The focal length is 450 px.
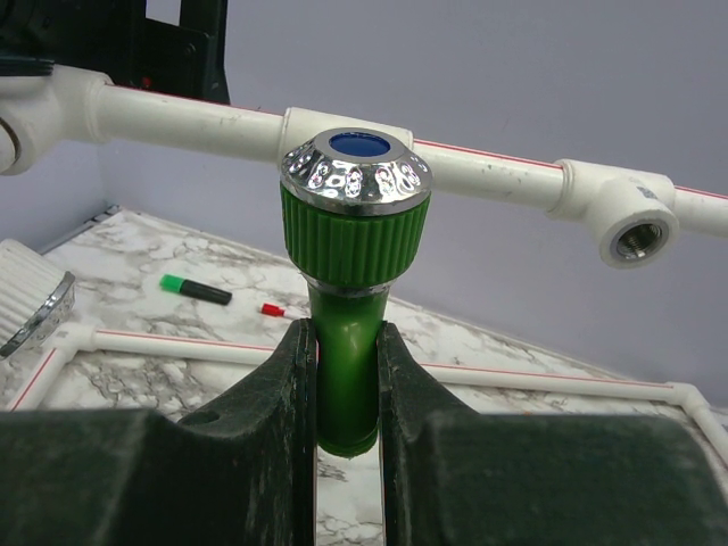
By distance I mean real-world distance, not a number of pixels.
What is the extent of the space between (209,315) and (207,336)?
1.66 inches

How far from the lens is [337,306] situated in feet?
0.398

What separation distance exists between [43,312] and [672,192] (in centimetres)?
29.7

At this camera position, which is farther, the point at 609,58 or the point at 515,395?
the point at 515,395

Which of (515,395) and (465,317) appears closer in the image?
(515,395)

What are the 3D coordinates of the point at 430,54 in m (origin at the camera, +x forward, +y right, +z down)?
(0.552, 0.078, -0.277)

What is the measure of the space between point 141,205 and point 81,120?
698 mm

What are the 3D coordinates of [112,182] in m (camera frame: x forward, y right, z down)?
(0.822, -0.475, -0.174)

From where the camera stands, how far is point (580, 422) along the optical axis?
3.2cm

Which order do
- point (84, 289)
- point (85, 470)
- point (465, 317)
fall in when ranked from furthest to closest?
point (465, 317), point (84, 289), point (85, 470)

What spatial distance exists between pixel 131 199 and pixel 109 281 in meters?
0.235

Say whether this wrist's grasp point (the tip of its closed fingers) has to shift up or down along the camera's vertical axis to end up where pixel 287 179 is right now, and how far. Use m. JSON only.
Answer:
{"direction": "up", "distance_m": 0.042}

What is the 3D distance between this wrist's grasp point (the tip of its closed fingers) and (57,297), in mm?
105

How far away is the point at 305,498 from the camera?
0.110 meters

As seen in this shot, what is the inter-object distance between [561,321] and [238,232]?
1.871 ft

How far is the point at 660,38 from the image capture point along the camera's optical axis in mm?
475

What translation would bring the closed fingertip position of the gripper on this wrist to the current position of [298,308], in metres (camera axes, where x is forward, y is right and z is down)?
(0.545, -0.101, 0.031)

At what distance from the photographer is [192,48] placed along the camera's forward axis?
0.752ft

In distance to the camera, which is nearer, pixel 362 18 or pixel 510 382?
pixel 362 18

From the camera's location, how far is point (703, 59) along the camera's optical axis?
0.477 meters

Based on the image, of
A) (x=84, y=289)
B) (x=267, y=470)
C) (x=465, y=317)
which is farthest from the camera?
(x=465, y=317)

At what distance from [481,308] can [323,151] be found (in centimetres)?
67.1

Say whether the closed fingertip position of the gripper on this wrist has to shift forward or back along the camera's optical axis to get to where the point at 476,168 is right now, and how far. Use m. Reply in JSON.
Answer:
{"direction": "forward", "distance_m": 0.079}

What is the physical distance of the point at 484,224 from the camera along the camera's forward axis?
25.99 inches

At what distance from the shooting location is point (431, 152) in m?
0.225

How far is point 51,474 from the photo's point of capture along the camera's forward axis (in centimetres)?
3.1

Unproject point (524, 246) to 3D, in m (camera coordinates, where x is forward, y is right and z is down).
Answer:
(0.660, 0.233, -0.044)
